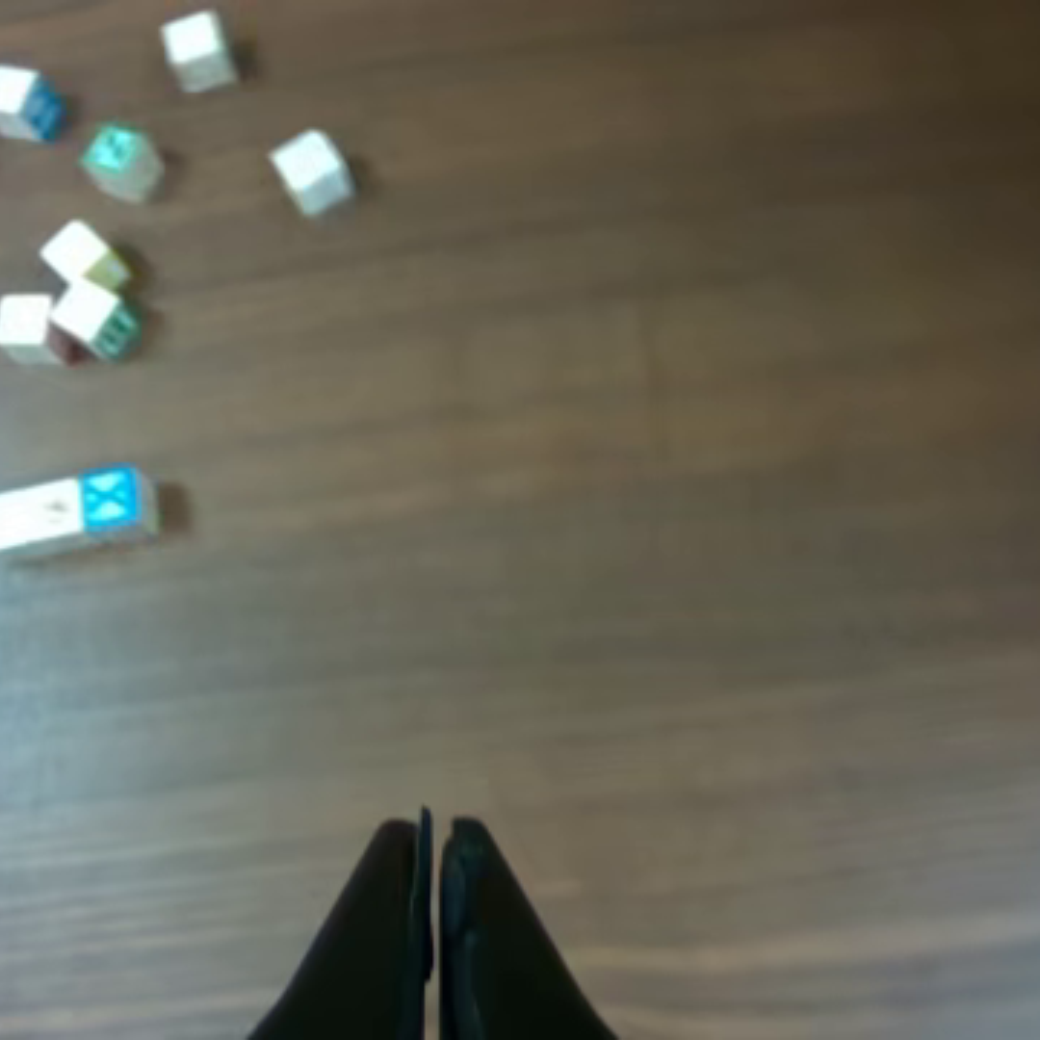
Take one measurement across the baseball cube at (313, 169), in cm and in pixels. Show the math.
Real size ≈ 4.3 cm
Edges: (295, 137), (333, 205)
Apparent size = sqrt((333 - 295)^2 + (205 - 137)^2) = 78 px
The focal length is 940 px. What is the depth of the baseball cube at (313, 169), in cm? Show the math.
Depth = focal length * real size / apparent size = 940 * 4.3 / 78 = 51.8 cm
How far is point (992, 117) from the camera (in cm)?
53.2
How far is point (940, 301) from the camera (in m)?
0.504
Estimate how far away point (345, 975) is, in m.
0.063
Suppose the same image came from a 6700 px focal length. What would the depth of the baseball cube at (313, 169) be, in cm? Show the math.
Depth = focal length * real size / apparent size = 6700 * 4.3 / 78 = 369.4 cm
